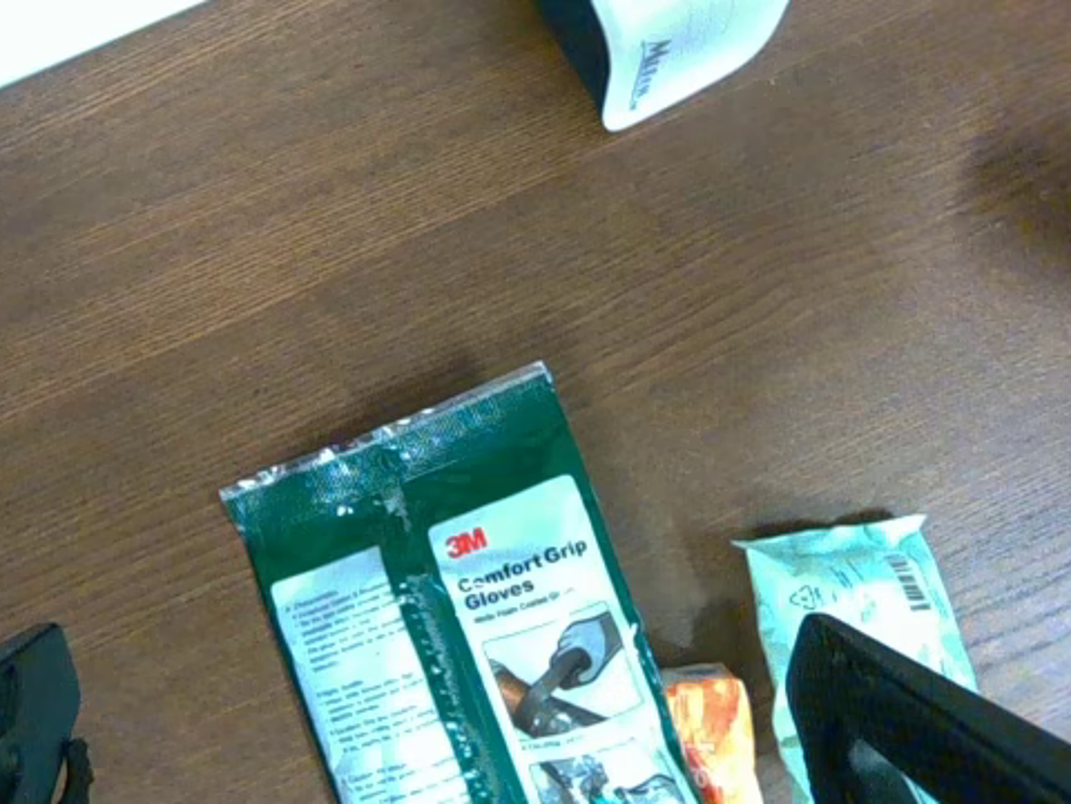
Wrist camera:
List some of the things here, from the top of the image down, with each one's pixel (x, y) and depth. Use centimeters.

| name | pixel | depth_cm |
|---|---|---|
| green glove package | [884, 579] | 27.5 |
| light green packet | [445, 592] | 27.5 |
| orange packet | [708, 706] | 26.8 |

